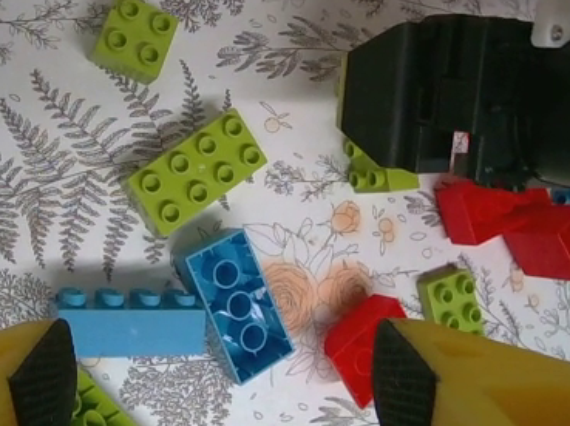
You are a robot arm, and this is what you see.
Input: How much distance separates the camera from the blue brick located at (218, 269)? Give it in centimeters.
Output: 28.3
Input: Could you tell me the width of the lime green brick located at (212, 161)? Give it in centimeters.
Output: 3.0
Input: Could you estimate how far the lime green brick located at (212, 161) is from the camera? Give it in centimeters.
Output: 28.3
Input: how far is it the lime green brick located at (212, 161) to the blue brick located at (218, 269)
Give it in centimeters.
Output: 5.1
